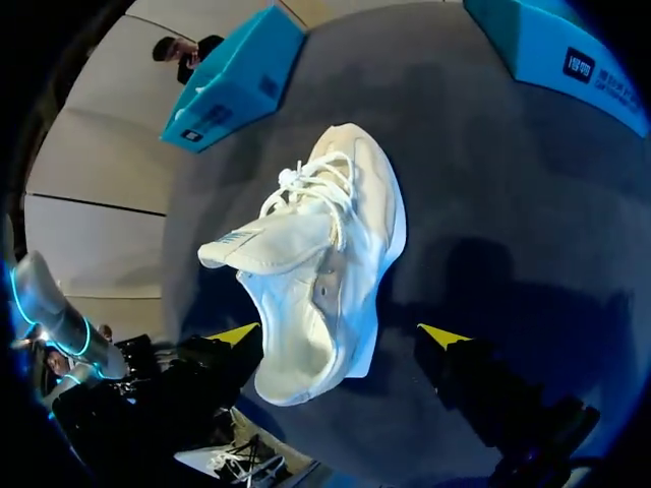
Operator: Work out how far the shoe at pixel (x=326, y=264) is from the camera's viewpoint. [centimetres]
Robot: about 13.6 cm
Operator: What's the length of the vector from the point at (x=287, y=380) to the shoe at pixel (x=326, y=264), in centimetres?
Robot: about 11.0 cm
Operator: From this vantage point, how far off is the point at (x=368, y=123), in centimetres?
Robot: about 24.5 cm
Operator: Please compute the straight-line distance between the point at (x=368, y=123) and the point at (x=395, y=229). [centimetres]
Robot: about 15.5 cm
